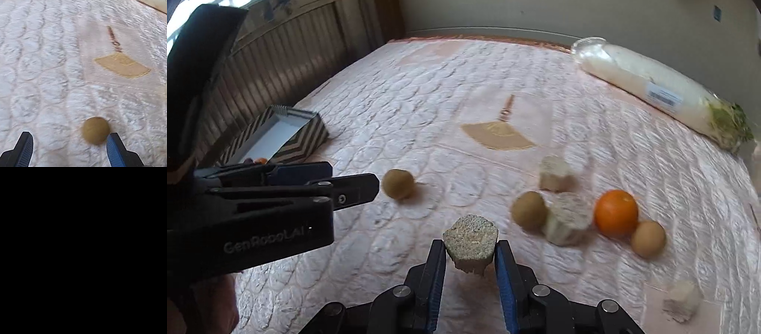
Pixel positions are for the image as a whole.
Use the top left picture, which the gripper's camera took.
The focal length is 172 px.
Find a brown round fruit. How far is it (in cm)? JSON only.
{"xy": [95, 130], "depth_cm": 13.8}
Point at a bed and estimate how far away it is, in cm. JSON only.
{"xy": [29, 39], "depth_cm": 21.3}
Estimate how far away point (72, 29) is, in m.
0.235
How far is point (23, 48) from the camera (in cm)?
20.6
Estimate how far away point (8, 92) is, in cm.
16.8
